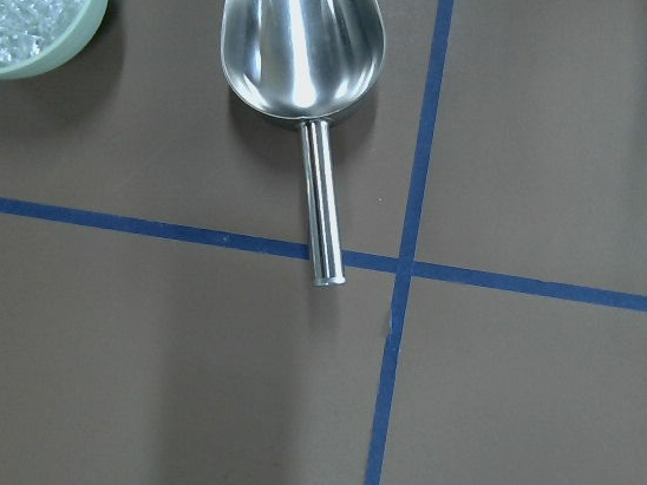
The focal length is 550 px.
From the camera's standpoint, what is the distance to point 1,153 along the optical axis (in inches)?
14.43

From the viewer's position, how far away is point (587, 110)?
1.142ft

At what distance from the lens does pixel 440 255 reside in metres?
0.351

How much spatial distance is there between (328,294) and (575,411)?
174 mm

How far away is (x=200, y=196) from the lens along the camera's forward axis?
0.360m

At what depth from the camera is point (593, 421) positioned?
1.132ft

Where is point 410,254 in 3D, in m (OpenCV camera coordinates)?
(0.056, 0.008, 0.352)

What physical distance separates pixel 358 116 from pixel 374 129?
1.4cm

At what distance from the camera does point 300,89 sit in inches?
13.04

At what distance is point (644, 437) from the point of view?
343mm

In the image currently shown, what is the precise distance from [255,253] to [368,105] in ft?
0.400

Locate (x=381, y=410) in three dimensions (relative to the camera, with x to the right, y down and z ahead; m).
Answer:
(0.038, 0.108, 0.352)

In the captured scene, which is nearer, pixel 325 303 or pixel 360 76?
pixel 360 76

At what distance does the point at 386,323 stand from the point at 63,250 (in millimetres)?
217

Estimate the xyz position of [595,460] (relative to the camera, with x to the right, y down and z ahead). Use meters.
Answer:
(0.173, 0.139, 0.345)

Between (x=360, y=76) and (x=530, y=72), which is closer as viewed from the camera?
(x=360, y=76)

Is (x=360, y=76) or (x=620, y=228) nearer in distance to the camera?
(x=360, y=76)

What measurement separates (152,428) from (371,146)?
0.231 m

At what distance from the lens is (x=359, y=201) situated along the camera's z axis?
355mm

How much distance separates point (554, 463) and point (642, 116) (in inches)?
9.09

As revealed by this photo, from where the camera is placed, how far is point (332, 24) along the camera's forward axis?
0.333 metres
